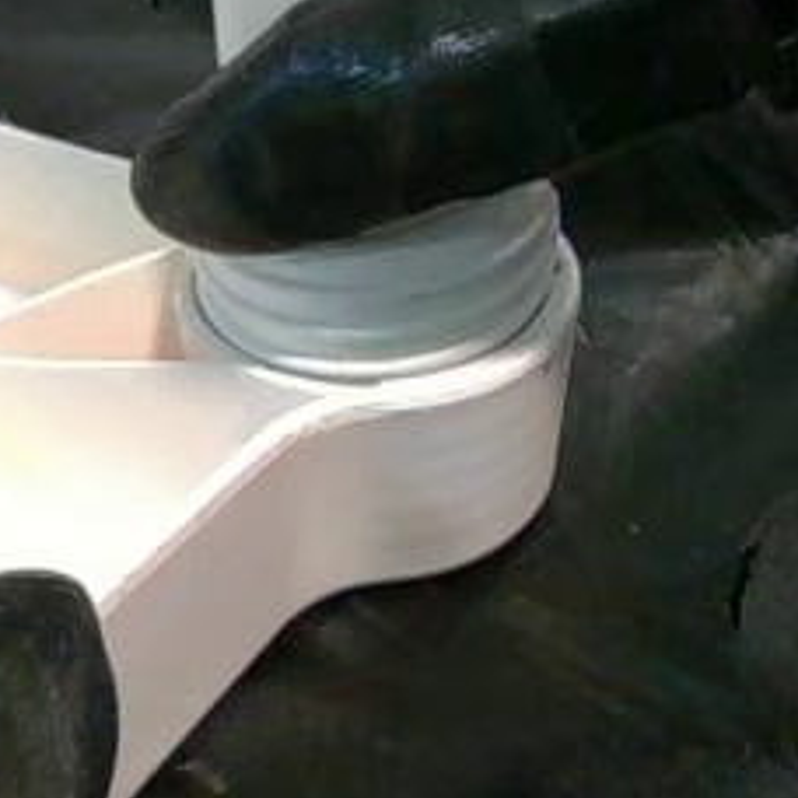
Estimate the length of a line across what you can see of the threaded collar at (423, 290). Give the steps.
Real span ≈ 4.0 cm
Opposite edges: (219, 335), (554, 263)
Span in the image = sqrt((554 - 219)^2 + (335 - 263)^2) = 343 px
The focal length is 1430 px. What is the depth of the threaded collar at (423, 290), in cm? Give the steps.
Depth = focal length * real span / span in the image = 1430 * 4.0 / 343 = 16.7 cm
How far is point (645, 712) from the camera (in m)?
0.17
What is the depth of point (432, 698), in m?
0.17
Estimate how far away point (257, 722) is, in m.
0.17
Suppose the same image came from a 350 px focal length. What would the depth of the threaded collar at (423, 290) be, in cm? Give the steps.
Depth = focal length * real span / span in the image = 350 * 4.0 / 343 = 4.1 cm
